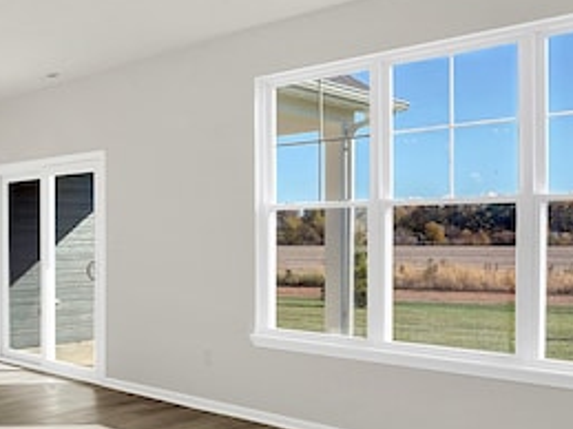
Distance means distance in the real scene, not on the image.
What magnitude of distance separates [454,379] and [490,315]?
40cm

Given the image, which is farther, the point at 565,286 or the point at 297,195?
the point at 297,195

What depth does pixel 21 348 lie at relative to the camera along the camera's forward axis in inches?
290

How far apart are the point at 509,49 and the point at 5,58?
3.59 m

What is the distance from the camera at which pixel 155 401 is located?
228 inches

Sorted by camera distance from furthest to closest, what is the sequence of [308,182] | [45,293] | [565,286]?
1. [45,293]
2. [308,182]
3. [565,286]

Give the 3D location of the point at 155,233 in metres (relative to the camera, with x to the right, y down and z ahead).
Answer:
(-1.04, 0.15, 5.91)

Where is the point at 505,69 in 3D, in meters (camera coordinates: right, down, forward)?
(1.14, -0.77, 4.50)

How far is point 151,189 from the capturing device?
5944 mm

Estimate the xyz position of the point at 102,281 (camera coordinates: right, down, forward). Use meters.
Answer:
(-1.58, 0.58, 6.32)

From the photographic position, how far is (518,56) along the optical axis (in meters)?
4.42

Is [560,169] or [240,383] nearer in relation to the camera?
[560,169]

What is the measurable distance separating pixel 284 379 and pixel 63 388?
2.18 m

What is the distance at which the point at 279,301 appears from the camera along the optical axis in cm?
531

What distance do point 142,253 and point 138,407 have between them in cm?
125

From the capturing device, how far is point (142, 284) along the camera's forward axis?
600 centimetres

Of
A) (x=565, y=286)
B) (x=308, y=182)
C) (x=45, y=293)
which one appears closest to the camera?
(x=565, y=286)

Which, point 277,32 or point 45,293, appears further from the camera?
point 45,293

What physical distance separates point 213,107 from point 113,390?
98.9 inches

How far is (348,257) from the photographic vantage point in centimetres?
501

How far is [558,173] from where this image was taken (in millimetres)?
4288

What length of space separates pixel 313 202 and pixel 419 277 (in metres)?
0.88

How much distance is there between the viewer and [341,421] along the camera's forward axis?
191 inches
